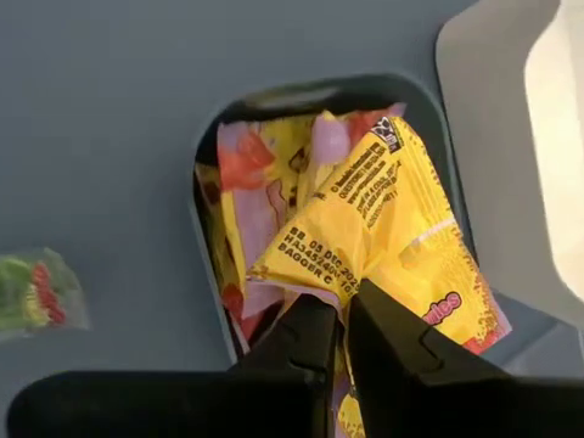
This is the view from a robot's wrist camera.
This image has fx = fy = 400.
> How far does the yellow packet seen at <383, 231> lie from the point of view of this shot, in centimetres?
10.7 centimetres.
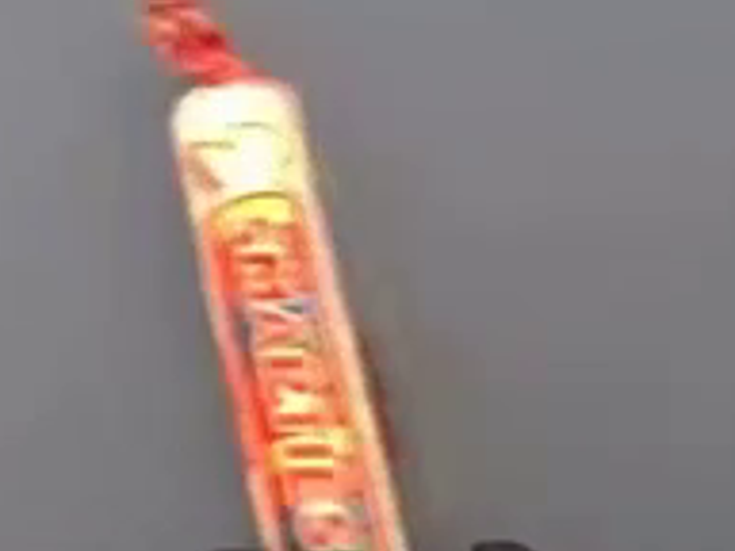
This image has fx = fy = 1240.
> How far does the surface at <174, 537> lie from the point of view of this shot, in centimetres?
10.7 centimetres.
